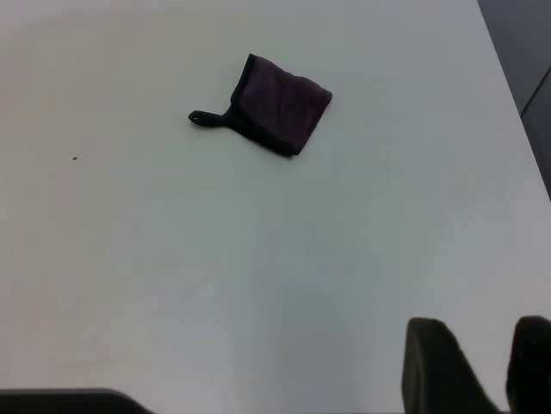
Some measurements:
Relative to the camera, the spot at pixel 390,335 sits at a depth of 489 mm.
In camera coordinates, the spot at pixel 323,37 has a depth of 701 mm.
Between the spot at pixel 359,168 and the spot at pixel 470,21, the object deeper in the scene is the spot at pixel 470,21.
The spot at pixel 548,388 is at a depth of 112 mm.
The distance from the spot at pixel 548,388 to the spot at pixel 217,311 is 398 mm.
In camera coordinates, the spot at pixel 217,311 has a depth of 490 mm.
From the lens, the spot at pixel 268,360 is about 470 mm away.
